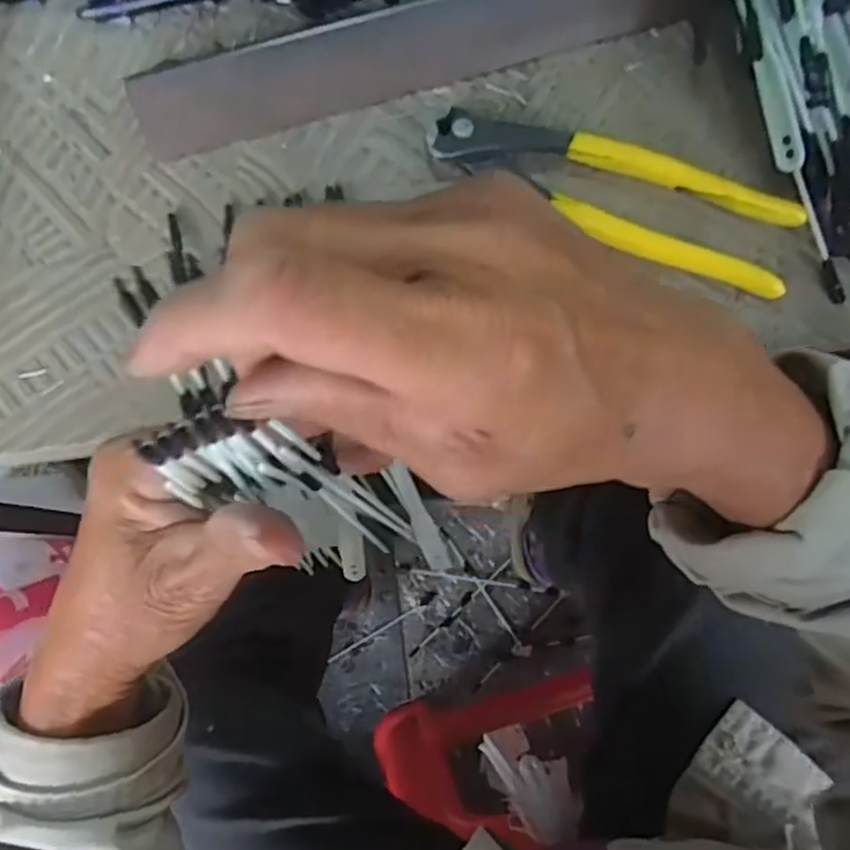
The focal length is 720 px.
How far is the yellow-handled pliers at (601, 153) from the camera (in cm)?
31.6
